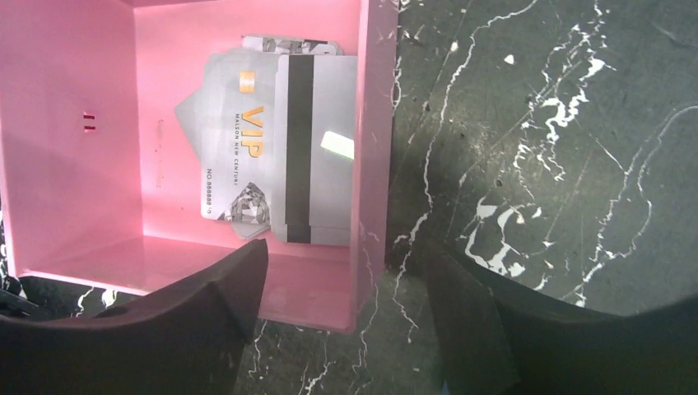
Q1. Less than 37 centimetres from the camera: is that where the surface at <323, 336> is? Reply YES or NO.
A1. YES.

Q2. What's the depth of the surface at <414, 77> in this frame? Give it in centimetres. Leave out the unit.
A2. 18.2

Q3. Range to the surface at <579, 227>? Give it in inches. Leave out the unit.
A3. 6.8

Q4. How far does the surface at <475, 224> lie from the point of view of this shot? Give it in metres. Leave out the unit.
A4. 0.184

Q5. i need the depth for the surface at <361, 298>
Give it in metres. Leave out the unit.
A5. 0.135

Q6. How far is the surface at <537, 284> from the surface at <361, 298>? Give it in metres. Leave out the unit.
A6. 0.101

